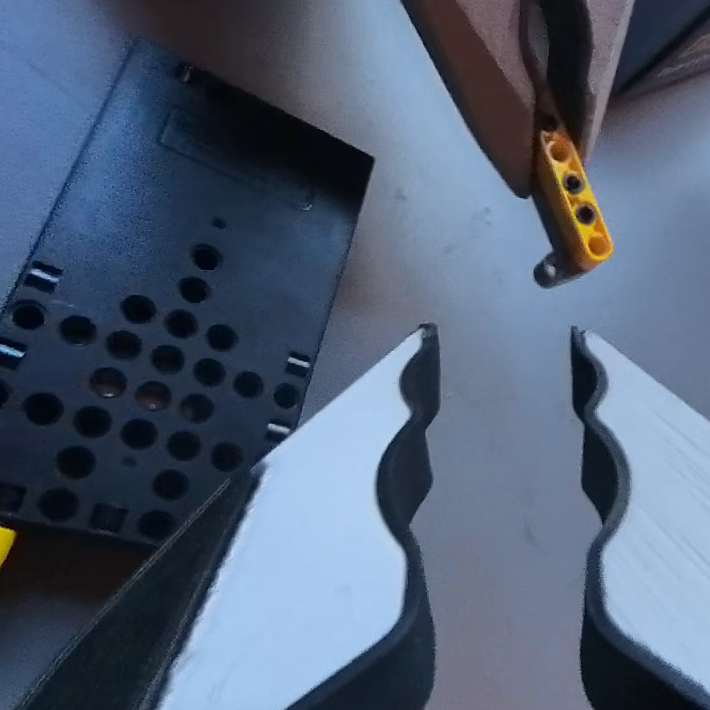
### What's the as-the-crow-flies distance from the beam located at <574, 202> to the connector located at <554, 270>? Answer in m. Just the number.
0.017

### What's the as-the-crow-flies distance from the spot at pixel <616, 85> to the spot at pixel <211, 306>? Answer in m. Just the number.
0.183

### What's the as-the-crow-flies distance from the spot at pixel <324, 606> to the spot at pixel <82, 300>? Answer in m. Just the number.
0.093

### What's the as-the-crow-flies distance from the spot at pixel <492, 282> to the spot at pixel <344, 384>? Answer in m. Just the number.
0.061

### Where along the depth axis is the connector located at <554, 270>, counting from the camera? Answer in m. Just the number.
0.158

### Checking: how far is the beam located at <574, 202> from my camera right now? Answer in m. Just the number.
0.150

